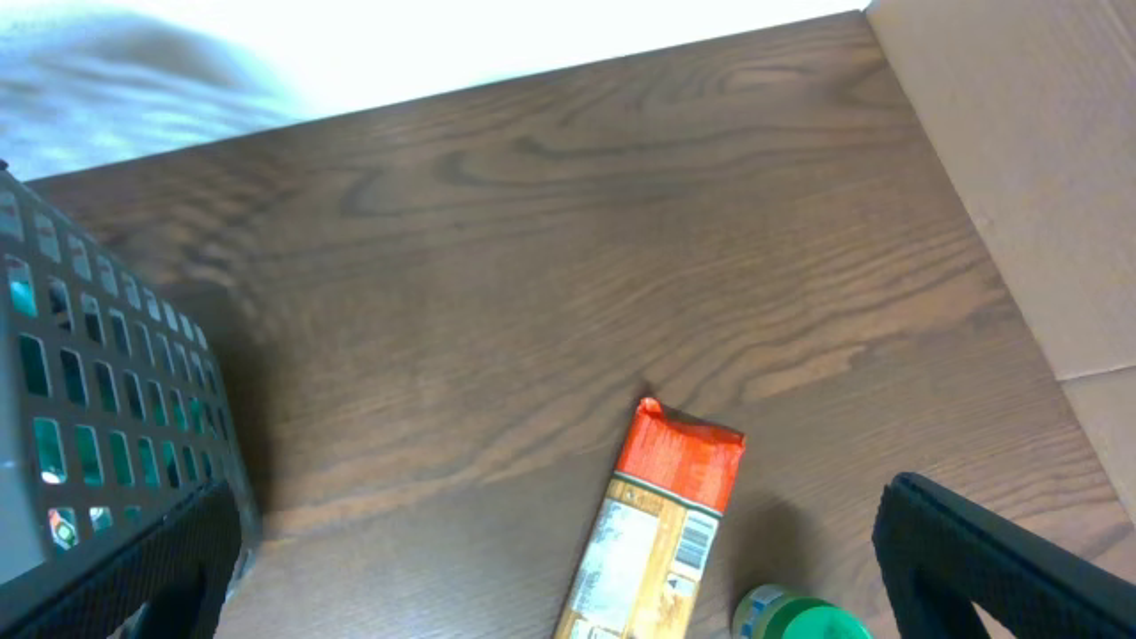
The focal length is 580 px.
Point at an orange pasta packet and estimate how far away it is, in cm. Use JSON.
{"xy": [632, 595], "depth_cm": 40.1}
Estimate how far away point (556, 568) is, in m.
0.432
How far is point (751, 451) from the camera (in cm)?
46.4
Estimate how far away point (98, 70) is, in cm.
41.4
